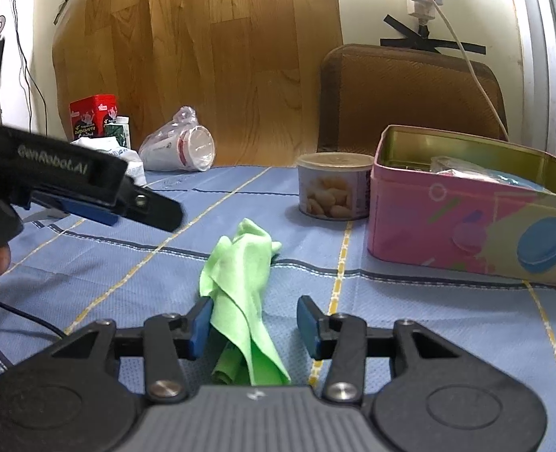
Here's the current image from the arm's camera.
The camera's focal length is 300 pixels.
Q: Need depth of the bagged cup from the camera. No need to be exact. Answer "none" if you can't see it.
A: About 52 centimetres
Q: Where in the image do you see the round snack can, and how far from the camera (in centimeters)? Answer "none" if you can't see it.
A: (334, 185), 27 centimetres
Q: Give the depth of the spot at pixel (418, 303) relative to the camera. No need to be exact.
A: About 17 centimetres
Q: Which is closer: the spot at pixel (283, 235), the spot at pixel (257, 285)?
A: The spot at pixel (257, 285)
Q: Do you have the red box in sight?
A: Yep
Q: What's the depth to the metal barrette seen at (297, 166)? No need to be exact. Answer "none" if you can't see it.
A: none
Q: Give the pixel coordinates of a blue tablecloth. Answer "none" if you can't see it.
A: (402, 307)
